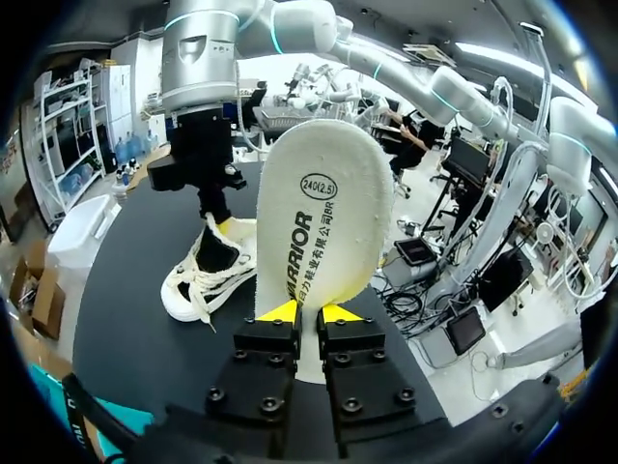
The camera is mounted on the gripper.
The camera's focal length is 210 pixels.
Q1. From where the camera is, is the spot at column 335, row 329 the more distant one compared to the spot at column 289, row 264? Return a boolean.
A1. False

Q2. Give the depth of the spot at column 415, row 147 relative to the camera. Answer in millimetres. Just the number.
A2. 1984

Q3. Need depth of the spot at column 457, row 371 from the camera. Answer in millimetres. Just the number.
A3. 770

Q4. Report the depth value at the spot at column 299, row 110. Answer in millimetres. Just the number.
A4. 1463

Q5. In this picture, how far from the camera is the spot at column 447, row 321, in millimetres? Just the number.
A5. 747

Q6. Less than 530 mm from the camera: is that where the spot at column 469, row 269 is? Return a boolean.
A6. False

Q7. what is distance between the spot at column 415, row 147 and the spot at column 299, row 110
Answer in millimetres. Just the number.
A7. 1386

